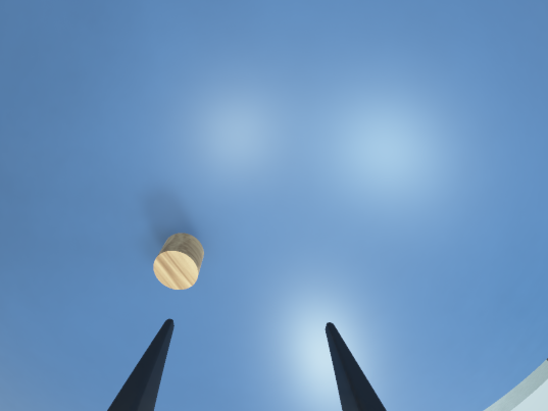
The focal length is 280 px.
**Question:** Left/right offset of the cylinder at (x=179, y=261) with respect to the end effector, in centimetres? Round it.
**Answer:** left 4 centimetres

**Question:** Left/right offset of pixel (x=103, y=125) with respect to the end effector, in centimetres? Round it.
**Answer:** left 9 centimetres

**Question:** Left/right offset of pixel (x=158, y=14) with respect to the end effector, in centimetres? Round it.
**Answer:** left 5 centimetres

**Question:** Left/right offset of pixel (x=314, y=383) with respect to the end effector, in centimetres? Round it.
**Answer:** right 6 centimetres

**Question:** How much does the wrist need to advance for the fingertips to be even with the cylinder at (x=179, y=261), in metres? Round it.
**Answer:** 0.06 metres

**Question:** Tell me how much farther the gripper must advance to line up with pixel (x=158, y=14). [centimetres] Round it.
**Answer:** 8 centimetres

